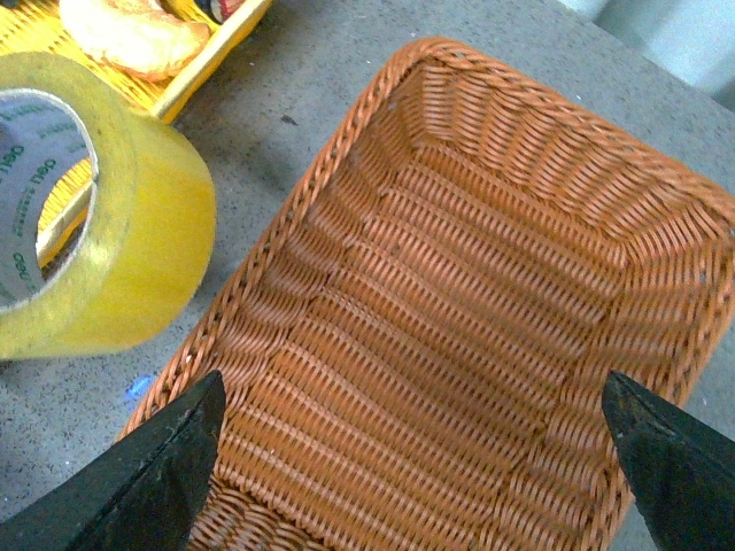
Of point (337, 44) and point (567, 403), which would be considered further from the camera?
point (337, 44)

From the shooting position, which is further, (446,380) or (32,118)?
(446,380)

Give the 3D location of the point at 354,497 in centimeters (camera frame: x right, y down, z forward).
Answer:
(-0.8, 13.3, 27.9)

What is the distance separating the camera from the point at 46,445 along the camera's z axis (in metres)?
0.297

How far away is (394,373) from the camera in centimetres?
29.1

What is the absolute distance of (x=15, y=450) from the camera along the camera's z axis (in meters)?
0.297

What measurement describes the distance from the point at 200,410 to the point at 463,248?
0.802ft

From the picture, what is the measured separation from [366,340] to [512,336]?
0.094 m

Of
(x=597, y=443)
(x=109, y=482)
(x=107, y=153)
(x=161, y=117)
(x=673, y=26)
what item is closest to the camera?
(x=109, y=482)

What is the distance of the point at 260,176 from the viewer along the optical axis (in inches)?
12.93

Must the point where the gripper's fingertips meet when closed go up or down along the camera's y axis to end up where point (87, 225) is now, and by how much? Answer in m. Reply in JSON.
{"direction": "up", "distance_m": 0.040}

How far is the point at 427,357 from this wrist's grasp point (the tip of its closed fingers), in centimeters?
19.7

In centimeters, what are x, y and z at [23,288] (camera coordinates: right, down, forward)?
(-14.3, 0.3, 18.8)

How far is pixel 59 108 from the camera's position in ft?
0.529

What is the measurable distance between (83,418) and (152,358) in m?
0.058

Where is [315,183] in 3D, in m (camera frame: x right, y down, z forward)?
(-0.030, -0.056, 0.262)

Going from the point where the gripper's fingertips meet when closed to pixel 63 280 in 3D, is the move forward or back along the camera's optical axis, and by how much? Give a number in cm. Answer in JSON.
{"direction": "forward", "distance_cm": 4.4}

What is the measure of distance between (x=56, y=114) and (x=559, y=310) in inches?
11.21

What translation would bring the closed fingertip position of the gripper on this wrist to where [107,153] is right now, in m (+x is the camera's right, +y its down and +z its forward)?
(-0.092, -0.064, 0.045)

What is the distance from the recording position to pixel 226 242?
0.320 metres

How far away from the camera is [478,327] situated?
11.68 inches

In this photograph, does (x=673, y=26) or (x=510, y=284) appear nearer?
(x=510, y=284)

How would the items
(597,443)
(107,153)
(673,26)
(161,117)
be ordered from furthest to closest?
(673,26)
(161,117)
(597,443)
(107,153)

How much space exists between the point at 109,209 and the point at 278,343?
0.164 m

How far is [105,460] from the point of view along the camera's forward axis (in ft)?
0.226

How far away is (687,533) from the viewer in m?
0.073

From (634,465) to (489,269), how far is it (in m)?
0.224
